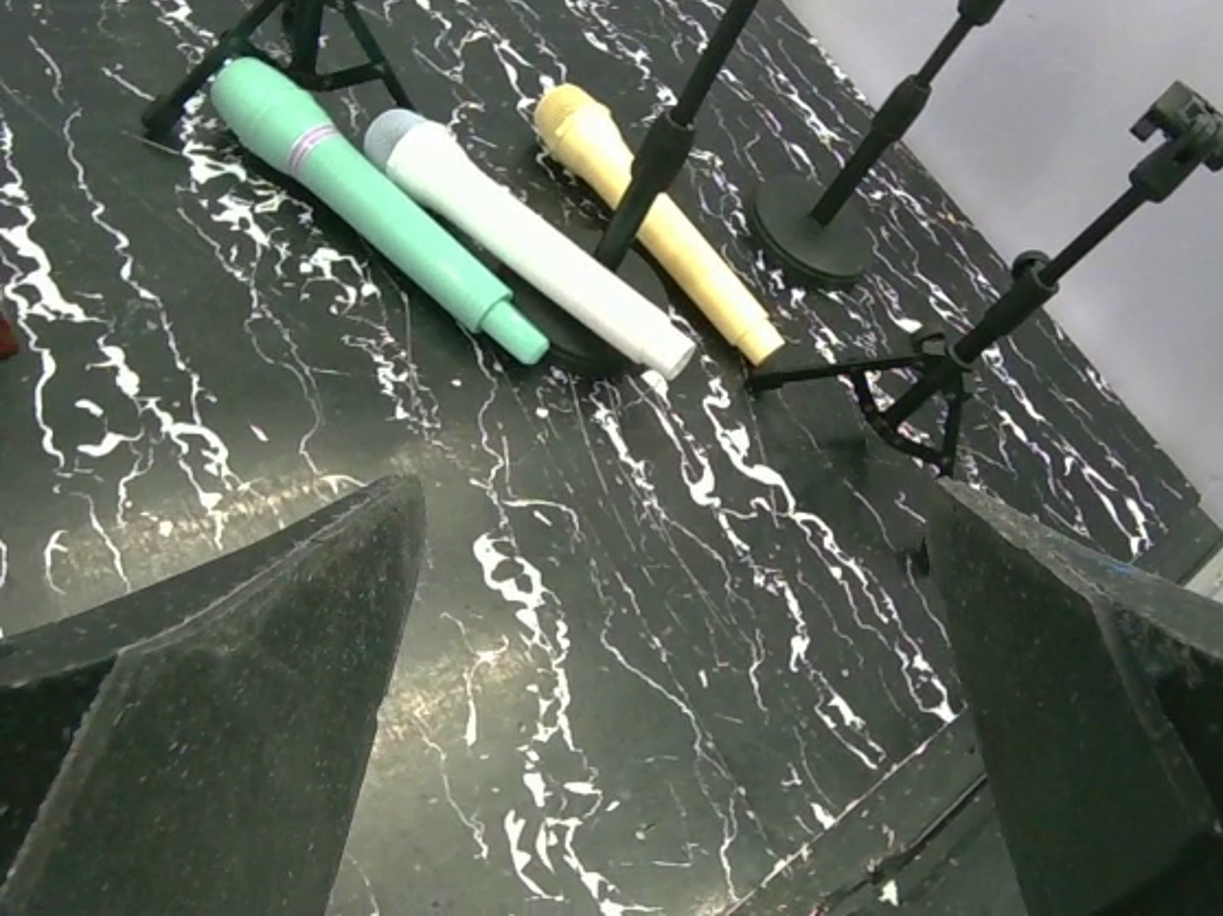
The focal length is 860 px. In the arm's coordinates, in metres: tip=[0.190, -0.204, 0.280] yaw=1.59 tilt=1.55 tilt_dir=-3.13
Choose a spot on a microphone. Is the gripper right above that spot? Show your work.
Microphone: at (275, 117)
Where the gripper would land: (391, 823)
Offset right in the picture ≈ -0.141 m
Offset up in the picture ≈ 0.333 m
Picture right, in the arm's axes = (cos(yaw), sin(yaw)) = (cos(1.59), sin(1.59)) = (-0.019, 1.000)
Picture up, in the arm's axes = (-sin(yaw), cos(yaw)) = (-1.000, -0.019)
Move = offset right · picture right + offset up · picture up = -0.141 · (-0.019, 1.000) + 0.333 · (-1.000, -0.019) = (-0.330, -0.147) m
Goal = tip + move = (0.190, -0.204) + (-0.330, -0.147) = (-0.140, -0.351) m
Distance to move = √((-0.330)² + (-0.147)²) = 0.361 m
Lined up (within 0.02 m)? 0.361 ≥ 0.02, so no
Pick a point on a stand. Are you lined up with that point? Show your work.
Stand: at (1199, 139)
Where the gripper would land: (391, 823)
Offset right in the picture ≈ 0.253 m
Offset up in the picture ≈ 0.250 m
Picture right, in the arm's axes = (cos(yaw), sin(yaw)) = (cos(1.59), sin(1.59)) = (-0.019, 1.000)
Picture up, in the arm's axes = (-sin(yaw), cos(yaw)) = (-1.000, -0.019)
Move = offset right · picture right + offset up · picture up = 0.253 · (-0.019, 1.000) + 0.250 · (-1.000, -0.019) = (-0.255, 0.248) m
Goal = tip + move = (0.190, -0.204) + (-0.255, 0.248) = (-0.065, 0.044) m
Distance to move = √((-0.255)² + 0.248²) = 0.356 m
Lined up (within 0.02 m)? 0.356 ≥ 0.02, so no
